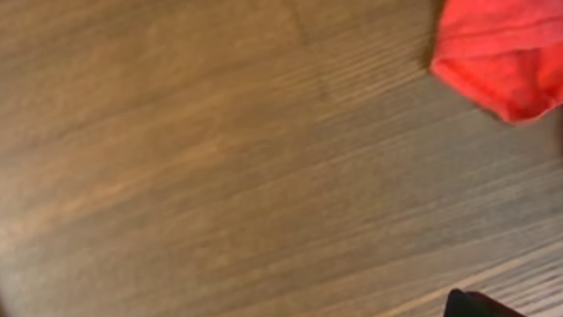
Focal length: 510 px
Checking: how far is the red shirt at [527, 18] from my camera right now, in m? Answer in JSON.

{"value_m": 0.328}

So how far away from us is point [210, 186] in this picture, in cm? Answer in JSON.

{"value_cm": 31.6}

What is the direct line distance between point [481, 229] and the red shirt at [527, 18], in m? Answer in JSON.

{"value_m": 0.131}

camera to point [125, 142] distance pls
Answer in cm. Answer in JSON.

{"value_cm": 31.3}

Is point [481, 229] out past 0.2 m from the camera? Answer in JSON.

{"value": true}

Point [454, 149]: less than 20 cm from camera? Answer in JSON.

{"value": false}

